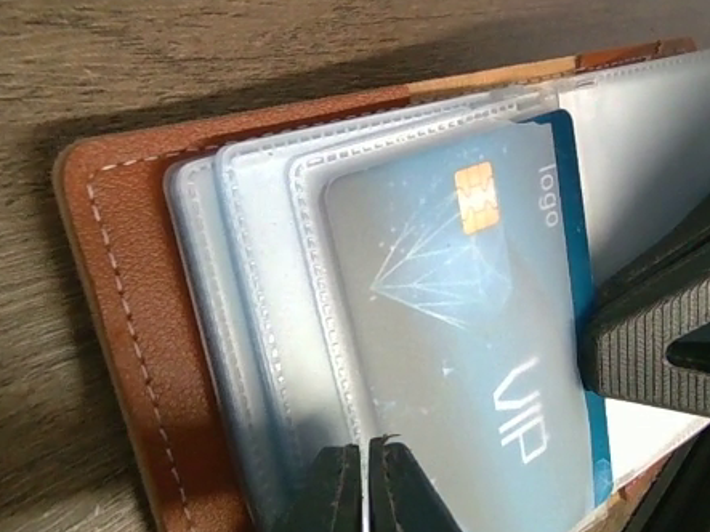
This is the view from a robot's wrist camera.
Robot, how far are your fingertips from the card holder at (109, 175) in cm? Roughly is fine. 6
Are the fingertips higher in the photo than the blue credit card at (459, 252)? no
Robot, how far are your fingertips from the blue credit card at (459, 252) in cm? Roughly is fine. 4
